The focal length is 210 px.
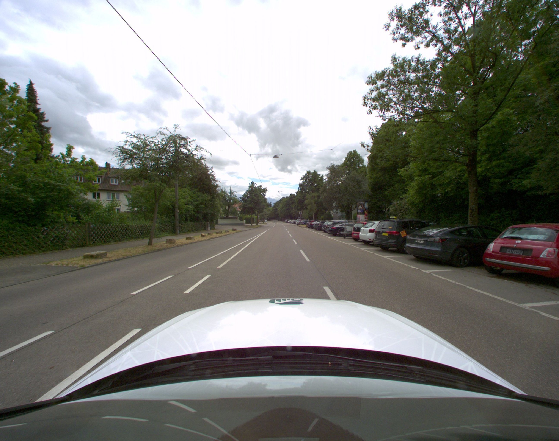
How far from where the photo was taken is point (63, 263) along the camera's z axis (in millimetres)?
7517

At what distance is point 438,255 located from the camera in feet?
23.0

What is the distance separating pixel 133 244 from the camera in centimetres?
1302

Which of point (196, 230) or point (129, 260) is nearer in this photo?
point (129, 260)

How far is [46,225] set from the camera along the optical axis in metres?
9.99

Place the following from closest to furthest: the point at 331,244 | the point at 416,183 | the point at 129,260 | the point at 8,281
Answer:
1. the point at 8,281
2. the point at 129,260
3. the point at 331,244
4. the point at 416,183

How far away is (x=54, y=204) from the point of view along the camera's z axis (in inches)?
397

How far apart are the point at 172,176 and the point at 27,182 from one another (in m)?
5.68

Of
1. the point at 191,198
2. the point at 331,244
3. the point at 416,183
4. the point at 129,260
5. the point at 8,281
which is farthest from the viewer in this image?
the point at 191,198

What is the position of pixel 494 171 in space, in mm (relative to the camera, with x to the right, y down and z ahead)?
(14564, -3226, 14418)

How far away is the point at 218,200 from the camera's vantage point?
30271 mm

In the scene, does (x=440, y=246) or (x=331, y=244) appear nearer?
(x=440, y=246)

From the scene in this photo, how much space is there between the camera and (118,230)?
44.5ft

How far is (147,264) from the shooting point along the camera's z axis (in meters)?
7.66

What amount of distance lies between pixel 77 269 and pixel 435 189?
75.0 feet

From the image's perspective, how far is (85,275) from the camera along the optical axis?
6.26m

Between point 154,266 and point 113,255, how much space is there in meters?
3.18

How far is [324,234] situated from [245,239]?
8653 mm

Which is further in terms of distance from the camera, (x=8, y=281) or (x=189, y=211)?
(x=189, y=211)

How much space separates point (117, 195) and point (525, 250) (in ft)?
157

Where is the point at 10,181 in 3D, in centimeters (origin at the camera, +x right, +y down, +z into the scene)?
(-1220, -166, 934)

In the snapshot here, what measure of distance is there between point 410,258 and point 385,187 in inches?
1015

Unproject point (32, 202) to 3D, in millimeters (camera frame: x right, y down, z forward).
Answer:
(-10617, -679, 8842)
